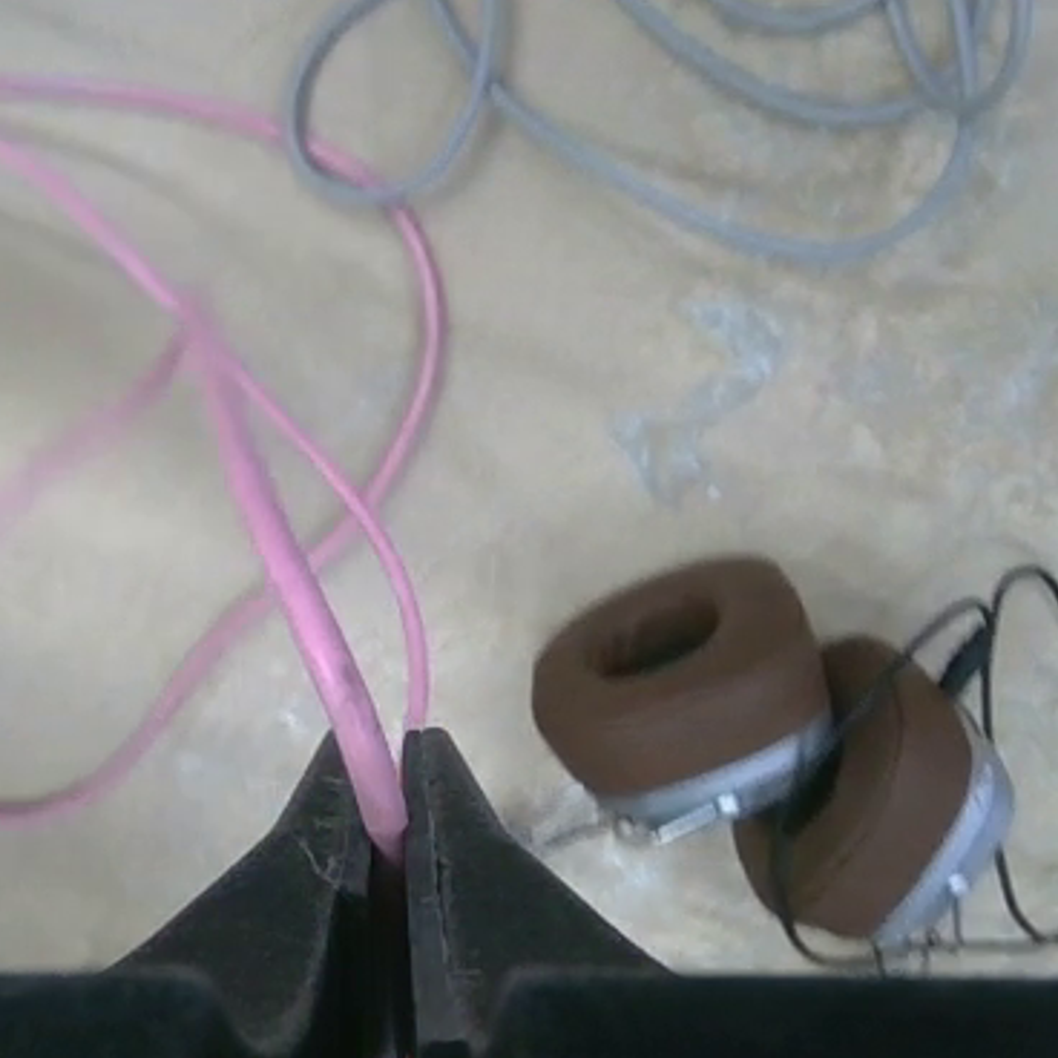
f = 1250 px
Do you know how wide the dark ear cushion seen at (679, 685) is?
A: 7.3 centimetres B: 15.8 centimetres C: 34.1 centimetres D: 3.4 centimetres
A
